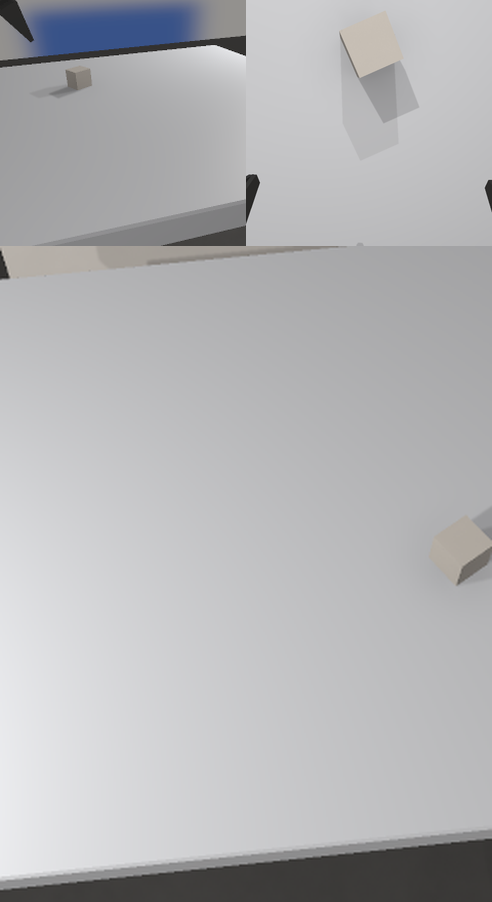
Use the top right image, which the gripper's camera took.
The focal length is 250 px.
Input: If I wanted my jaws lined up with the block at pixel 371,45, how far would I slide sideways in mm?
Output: 2 mm to the left
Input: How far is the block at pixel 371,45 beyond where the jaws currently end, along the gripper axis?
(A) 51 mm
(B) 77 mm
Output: B
